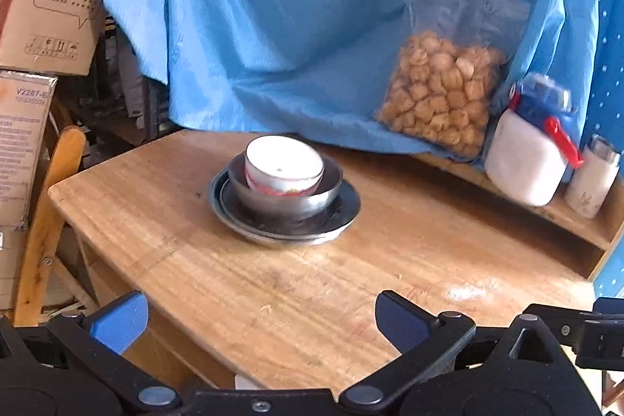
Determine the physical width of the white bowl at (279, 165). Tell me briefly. Maybe 8.9 cm.
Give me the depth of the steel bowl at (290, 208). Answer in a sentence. Its depth is about 35.7 cm.
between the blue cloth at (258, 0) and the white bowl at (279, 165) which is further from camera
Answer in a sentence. The blue cloth is further.
